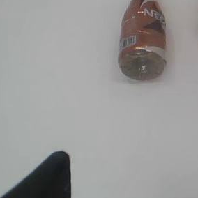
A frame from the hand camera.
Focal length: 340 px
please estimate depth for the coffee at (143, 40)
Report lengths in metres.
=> 0.384 m
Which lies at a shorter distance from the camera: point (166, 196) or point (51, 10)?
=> Point (166, 196)
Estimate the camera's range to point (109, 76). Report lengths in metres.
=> 0.441 m
